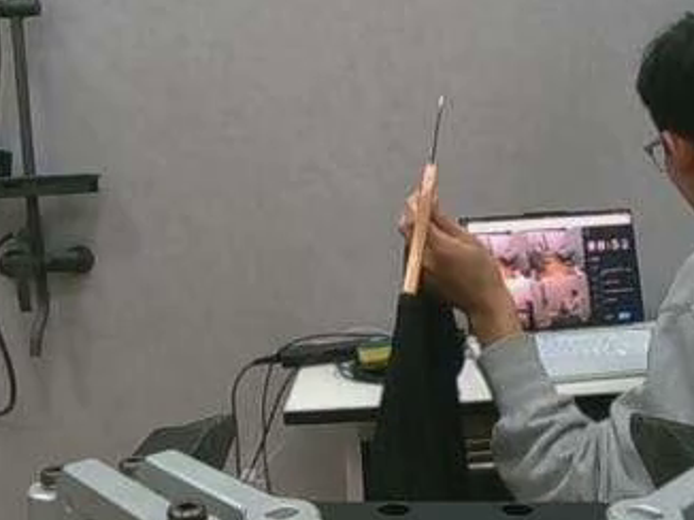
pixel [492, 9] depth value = 1.7 m
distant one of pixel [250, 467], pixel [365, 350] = pixel [250, 467]
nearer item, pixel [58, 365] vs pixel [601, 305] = pixel [601, 305]
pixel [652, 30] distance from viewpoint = 1.7 m
